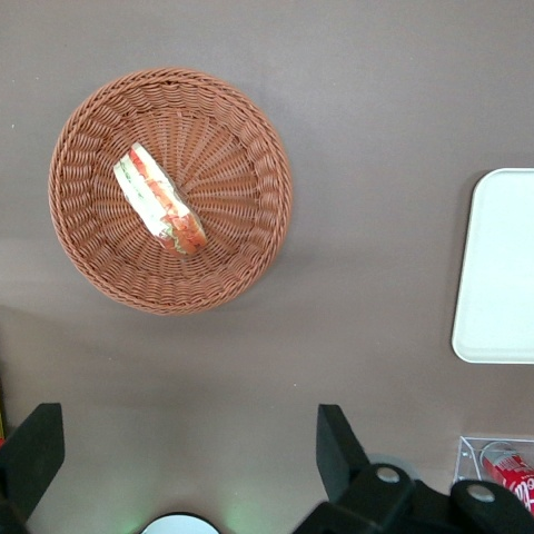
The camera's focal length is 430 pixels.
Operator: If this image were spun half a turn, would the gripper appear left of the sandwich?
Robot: yes
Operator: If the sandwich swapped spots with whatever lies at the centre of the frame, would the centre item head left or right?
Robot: left
